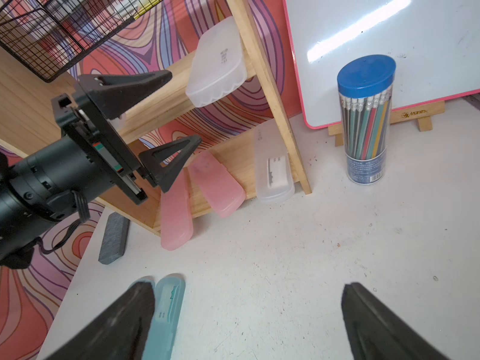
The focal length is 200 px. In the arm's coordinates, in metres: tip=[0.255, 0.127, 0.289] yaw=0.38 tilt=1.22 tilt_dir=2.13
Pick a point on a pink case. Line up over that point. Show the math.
Pink case: at (223, 193)
Where the gripper would land: (333, 345)
Gap right in the picture ≈ -0.160 m
Gap up in the picture ≈ 0.244 m
Picture right, in the arm's axes = (cos(yaw), sin(yaw)) = (cos(0.38), sin(0.38)) = (0.929, 0.371)
Picture up, in the arm's axes = (-sin(yaw), cos(yaw)) = (-0.371, 0.929)
Move = gap right * picture right + gap up * picture up = -0.160 * (0.929, 0.371) + 0.244 * (-0.371, 0.929) = (-0.239, 0.167) m
Target = tip + move = (0.255, 0.127) + (-0.239, 0.167) = (0.016, 0.294) m
Distance to move = sqrt((-0.239)^2 + 0.167^2) = 0.292 m
Lined up already (within 0.02 m)? 0.292 >= 0.02, so no
